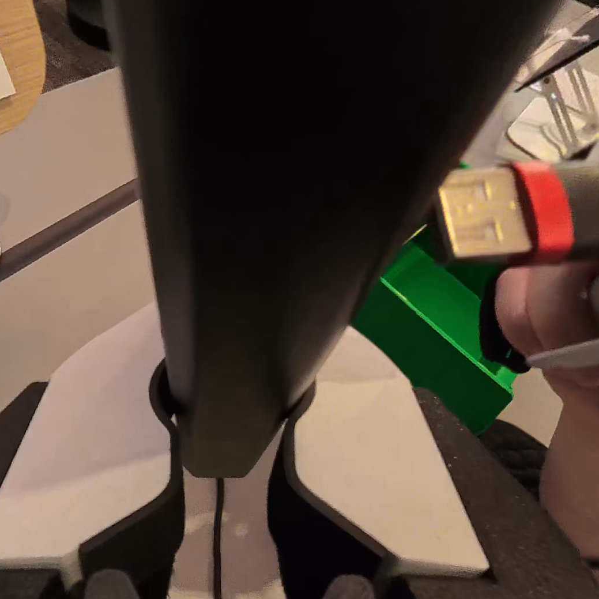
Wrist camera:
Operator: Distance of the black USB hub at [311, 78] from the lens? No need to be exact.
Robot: I'd say 3 cm.
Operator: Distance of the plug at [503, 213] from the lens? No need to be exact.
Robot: I'd say 7 cm.
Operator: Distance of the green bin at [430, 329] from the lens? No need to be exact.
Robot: I'd say 36 cm.
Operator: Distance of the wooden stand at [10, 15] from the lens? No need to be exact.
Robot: I'd say 27 cm.
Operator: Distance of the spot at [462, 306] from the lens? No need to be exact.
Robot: I'd say 54 cm.
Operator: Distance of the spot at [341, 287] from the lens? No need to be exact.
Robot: I'd say 5 cm.
